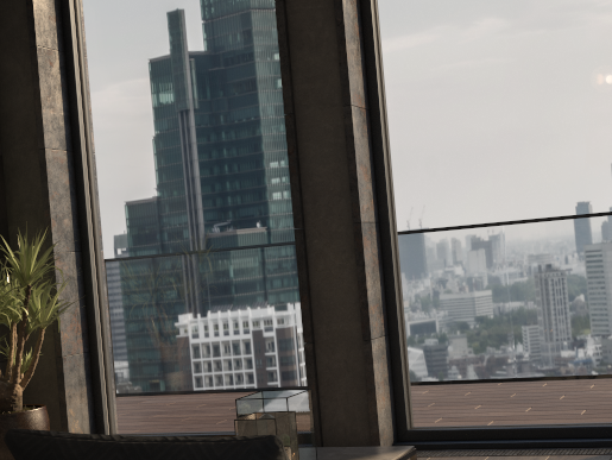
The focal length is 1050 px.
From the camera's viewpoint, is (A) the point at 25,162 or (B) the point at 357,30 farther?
(A) the point at 25,162

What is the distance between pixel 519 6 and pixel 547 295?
1.47 metres

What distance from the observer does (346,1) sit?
5432mm

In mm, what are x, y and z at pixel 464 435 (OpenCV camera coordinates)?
(821, 1069, 5393)

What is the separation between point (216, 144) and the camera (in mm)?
6038

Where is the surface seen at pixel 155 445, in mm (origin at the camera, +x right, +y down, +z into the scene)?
(-241, 345, 1694)

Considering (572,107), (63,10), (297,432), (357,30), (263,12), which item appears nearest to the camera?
(297,432)

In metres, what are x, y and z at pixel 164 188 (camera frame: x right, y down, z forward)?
(-0.82, -0.24, 6.18)

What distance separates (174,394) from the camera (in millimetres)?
6168

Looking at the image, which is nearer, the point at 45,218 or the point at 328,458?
the point at 328,458

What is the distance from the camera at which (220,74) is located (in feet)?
19.8

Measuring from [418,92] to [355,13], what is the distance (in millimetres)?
528

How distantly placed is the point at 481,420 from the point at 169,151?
2.36 metres

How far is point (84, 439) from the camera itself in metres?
1.76

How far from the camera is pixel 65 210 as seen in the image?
6282mm

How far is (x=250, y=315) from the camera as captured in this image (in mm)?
5956

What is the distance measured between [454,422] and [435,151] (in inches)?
56.2

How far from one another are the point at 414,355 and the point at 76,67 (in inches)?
106

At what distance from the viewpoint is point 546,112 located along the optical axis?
17.2 feet

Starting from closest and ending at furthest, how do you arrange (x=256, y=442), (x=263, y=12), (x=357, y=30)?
1. (x=256, y=442)
2. (x=357, y=30)
3. (x=263, y=12)

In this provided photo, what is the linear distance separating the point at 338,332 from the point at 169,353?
4.02 ft

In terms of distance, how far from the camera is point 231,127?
19.7 feet

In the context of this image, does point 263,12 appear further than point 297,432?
Yes
